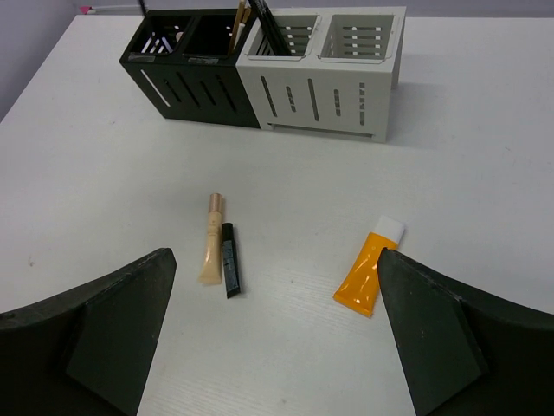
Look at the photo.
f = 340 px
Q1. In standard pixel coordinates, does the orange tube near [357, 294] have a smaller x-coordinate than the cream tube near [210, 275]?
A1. no

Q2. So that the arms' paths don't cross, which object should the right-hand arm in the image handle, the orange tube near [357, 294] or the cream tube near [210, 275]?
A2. the orange tube

